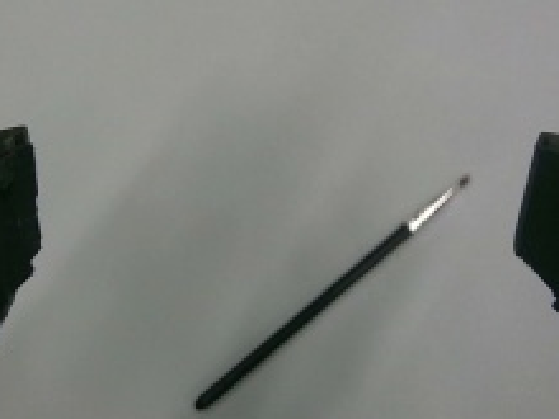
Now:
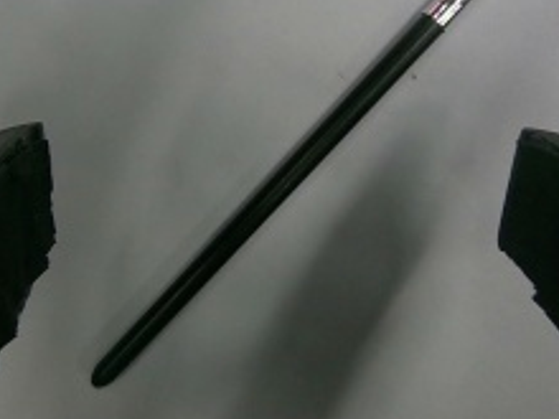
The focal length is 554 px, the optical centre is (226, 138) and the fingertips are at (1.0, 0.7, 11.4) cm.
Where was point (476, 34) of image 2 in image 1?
[430, 238]
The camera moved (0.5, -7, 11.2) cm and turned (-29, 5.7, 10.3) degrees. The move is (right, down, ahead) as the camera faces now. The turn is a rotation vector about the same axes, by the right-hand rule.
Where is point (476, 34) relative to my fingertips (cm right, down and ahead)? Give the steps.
Same point in image 1: (430, 238)
Lens distortion: small
Without the rotation = (430, 238) rotated by (29, -5.7, -10.3) degrees = (367, -83)
Shift in y = -83 - 34 = -117 px
Pixels from centre = -83 - 138 = -221 px
Depth = (focal length * move down - pixels from centre * move ahead) / shift = (554 * (-7) - (-221) * 11.2) / (-117) = (-3878 - (-2475.2)) / (-117) = -1402.8 / (-117) = 12.0 cm
Right of the camera = (x - centre x) * depth / focal length = (476 - 226) * 12.0 / 554 = 5.4 cm
Down from the camera = (y - centre y) * depth / focal length = (34 - 138) * 12.0 / 554 = -2.3 cm
Offset = (right, down, depth) - fingertips = (5.4, -2.3, 12.0) - (1.0, 0.7, 11.4) = (4.4, -3.0, 0.6) cm
Between the fingers? no
